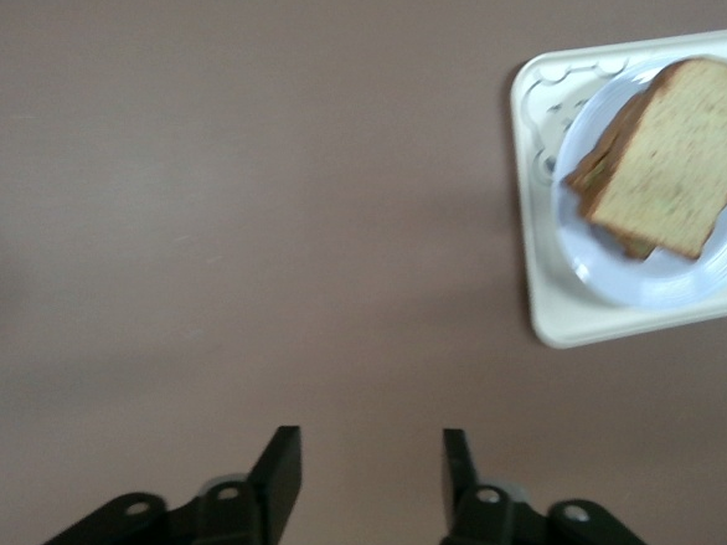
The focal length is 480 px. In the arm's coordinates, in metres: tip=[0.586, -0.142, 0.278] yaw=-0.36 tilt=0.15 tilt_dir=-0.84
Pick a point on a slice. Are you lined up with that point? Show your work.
Slice: pixel (680, 154)
Where the gripper would land: (349, 308)
Error right in the image ≈ 0.262 m
Error up in the image ≈ 0.127 m
Image right, in the arm's axes = (cos(yaw), sin(yaw)) = (cos(-0.36), sin(-0.36)) = (0.936, -0.352)
Image up, in the arm's axes = (-sin(yaw), cos(yaw)) = (0.352, 0.936)
Move = error right × image right + error up × image up = 0.262 × (0.936, -0.352) + 0.127 × (0.352, 0.936) = (0.290, 0.027) m
Goal = tip + move = (0.586, -0.142) + (0.290, 0.027) = (0.876, -0.115) m
Distance to move = √(0.290² + 0.027²) = 0.291 m
Lined up (within 0.02 m)? 0.291 ≥ 0.02, so no
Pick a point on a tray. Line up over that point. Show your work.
Tray: pixel (558, 319)
Where the gripper would land: (349, 308)
Error right in the image ≈ 0.204 m
Error up in the image ≈ -0.020 m
Image right, in the arm's axes = (cos(yaw), sin(yaw)) = (cos(-0.36), sin(-0.36)) = (0.936, -0.352)
Image up, in the arm's axes = (-sin(yaw), cos(yaw)) = (0.352, 0.936)
Move = error right × image right + error up × image up = 0.204 × (0.936, -0.352) + (-0.020) × (0.352, 0.936) = (0.184, -0.091) m
Goal = tip + move = (0.586, -0.142) + (0.184, -0.091) = (0.770, -0.233) m
Distance to move = √(0.184² + (-0.091)²) = 0.205 m
Lined up to begin with (within 0.02 m)? 0.205 ≥ 0.02, so no
